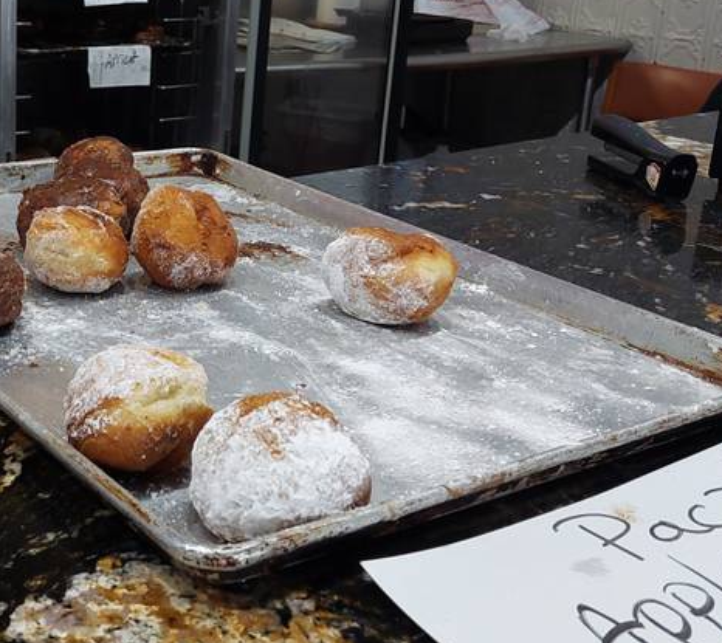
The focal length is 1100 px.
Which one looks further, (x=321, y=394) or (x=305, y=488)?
(x=321, y=394)

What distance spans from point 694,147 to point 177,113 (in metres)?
1.89

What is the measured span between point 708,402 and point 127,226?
25.6 inches

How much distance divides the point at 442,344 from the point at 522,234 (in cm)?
51

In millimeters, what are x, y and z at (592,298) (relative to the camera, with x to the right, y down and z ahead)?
(236, -25, 1150)

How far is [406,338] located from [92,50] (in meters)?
2.28

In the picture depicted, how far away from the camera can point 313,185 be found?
1.63 metres

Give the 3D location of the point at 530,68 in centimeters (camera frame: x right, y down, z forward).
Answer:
(70, -104, 452)

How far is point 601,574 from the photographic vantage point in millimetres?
700

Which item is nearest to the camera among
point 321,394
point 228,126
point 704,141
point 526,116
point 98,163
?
point 321,394

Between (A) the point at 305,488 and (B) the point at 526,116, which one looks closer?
(A) the point at 305,488

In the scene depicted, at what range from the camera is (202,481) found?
70 cm

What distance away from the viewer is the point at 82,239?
3.52ft

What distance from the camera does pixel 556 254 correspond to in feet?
4.83

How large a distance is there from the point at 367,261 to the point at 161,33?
8.01 feet

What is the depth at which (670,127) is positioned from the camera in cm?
240

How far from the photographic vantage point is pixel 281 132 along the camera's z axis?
12.6ft

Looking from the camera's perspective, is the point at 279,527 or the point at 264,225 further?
the point at 264,225

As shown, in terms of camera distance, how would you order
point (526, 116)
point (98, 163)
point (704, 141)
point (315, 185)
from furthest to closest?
point (526, 116) → point (704, 141) → point (315, 185) → point (98, 163)

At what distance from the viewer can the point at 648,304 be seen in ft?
4.28

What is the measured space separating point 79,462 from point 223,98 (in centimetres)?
279

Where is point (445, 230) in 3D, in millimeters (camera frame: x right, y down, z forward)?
(116, -127, 1526)

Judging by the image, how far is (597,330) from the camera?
114 cm
